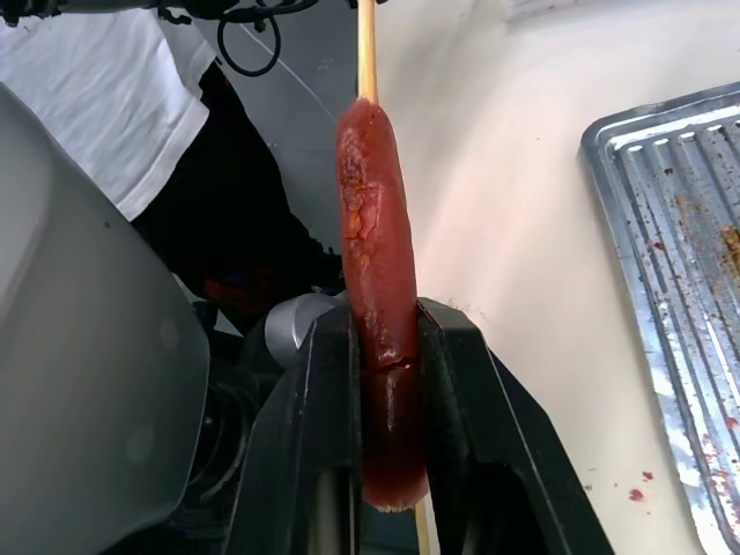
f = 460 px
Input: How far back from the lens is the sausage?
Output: The depth is 8.5cm.
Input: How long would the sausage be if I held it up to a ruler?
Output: around 8.2cm
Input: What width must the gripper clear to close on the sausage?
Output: 1.3cm wide.
